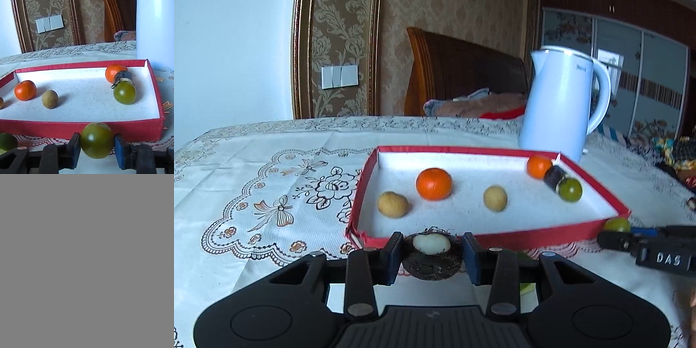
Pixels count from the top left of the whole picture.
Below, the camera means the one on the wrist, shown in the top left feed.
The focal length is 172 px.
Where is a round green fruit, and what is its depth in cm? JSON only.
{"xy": [97, 140], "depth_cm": 12.5}
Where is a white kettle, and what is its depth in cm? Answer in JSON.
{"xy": [166, 25], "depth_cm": 32.4}
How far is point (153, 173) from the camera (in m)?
0.065
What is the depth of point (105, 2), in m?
1.107
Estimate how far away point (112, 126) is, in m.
0.178
